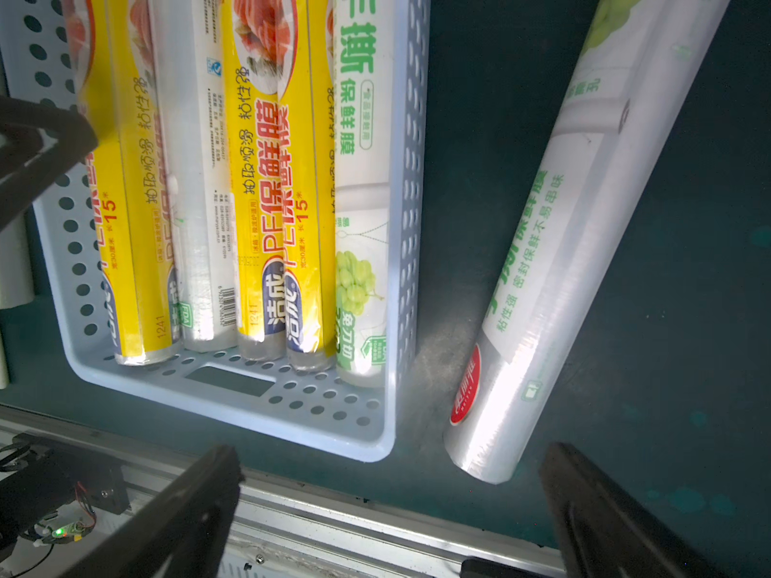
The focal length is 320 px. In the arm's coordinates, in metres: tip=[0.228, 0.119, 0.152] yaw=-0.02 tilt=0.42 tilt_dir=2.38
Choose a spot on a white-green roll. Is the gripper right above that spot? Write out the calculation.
White-green roll: at (563, 250)
Going straight down, the gripper lands at: (453, 324)
Offset right in the picture ≈ 0.056 m
Offset up in the picture ≈ 0.054 m
Picture right, in the arm's axes = (cos(yaw), sin(yaw)) = (cos(-0.02), sin(-0.02)) = (1.000, -0.020)
Picture up, in the arm's axes = (-sin(yaw), cos(yaw)) = (0.020, 1.000)
Move = offset right · picture right + offset up · picture up = 0.056 · (1.000, -0.020) + 0.054 · (0.020, 1.000) = (0.057, 0.053) m
Target = tip + move = (0.228, 0.119) + (0.057, 0.053) = (0.285, 0.172) m
Length of the move = √(0.057² + 0.053²) = 0.078 m
Lined up (within 0.02 m)? 0.078 ≥ 0.02, so no
